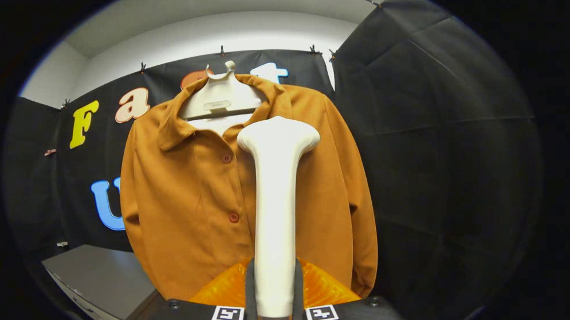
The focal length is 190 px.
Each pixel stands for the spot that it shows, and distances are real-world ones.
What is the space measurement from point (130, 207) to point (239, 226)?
21.4cm

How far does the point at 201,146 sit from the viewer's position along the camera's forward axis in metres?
0.270

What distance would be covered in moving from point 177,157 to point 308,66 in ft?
3.540

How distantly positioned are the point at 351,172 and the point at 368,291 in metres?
0.340

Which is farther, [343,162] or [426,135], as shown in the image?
[426,135]

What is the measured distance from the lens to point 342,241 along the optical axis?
260 mm

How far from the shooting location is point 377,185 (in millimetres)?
724

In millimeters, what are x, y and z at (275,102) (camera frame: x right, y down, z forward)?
(-15, -111, 299)

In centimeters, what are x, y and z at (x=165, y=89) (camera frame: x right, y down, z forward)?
(-64.1, -47.5, 81.1)

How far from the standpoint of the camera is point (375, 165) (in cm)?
74.6

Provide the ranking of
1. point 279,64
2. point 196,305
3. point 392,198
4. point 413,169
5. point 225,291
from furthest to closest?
point 279,64 → point 392,198 → point 413,169 → point 225,291 → point 196,305

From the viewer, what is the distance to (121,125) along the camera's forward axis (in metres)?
0.713

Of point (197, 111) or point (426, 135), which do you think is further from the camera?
point (426, 135)

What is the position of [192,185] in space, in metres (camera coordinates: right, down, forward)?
(-0.141, 0.042, 0.258)

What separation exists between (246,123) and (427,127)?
21.90 inches

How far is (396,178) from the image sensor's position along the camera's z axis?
618mm

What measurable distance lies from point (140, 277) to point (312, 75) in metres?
1.294

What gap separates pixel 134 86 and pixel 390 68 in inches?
52.07

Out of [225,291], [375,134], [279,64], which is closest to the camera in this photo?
[225,291]

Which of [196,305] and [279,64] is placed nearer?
[196,305]

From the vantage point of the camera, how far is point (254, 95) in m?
0.323

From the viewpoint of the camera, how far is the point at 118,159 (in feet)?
2.256

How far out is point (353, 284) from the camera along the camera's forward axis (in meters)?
0.303
